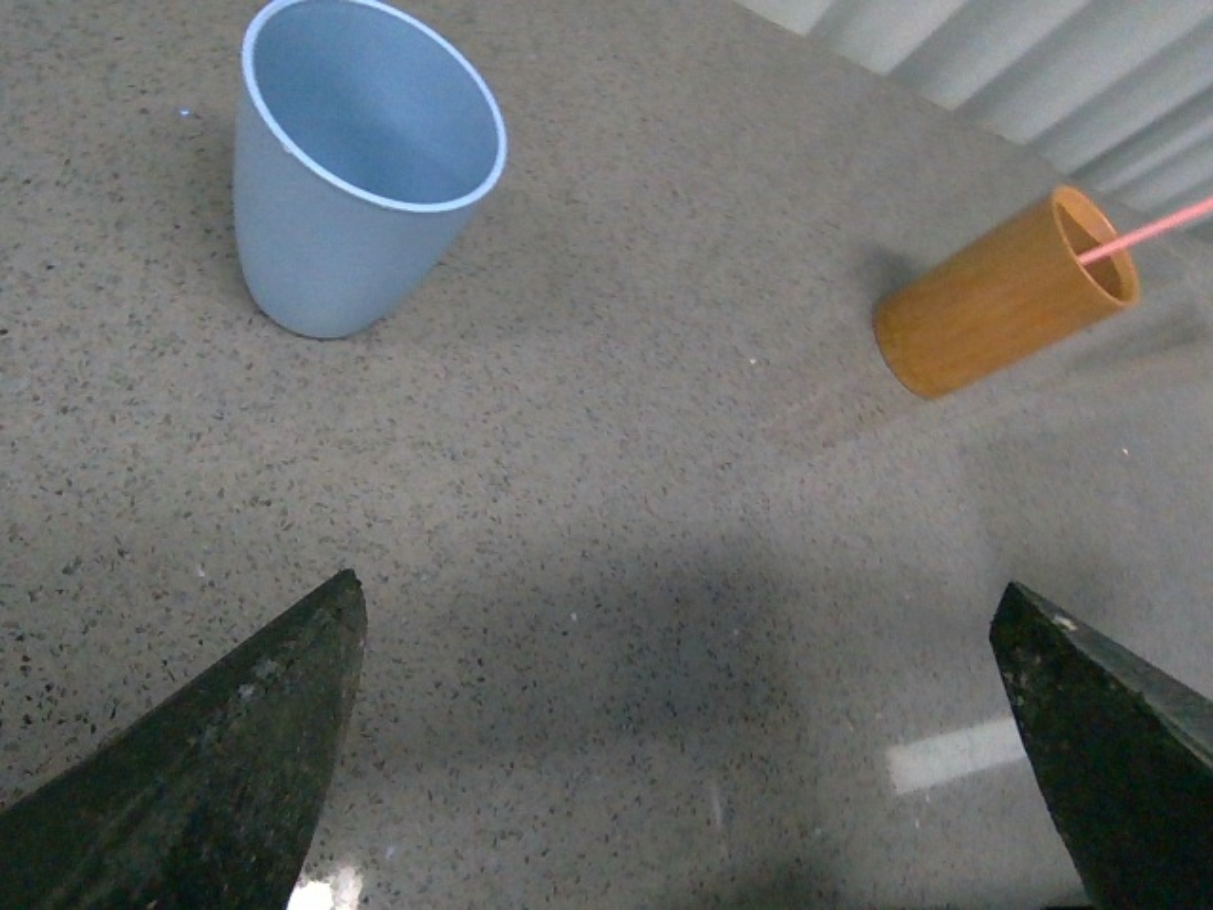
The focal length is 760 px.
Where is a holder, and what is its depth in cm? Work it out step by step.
Location: (1003, 292)
Edge pixels: (971, 243), (1032, 352)
Size in the image = sqrt((1032 - 971)^2 + (352 - 243)^2) = 125 px
True size ≈ 7.4 cm
Distance = focal length * true size / size in the image = 760 * 7.4 / 125 = 45.0 cm
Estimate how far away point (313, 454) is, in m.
0.279
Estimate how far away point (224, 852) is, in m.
0.072
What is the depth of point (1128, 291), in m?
0.422
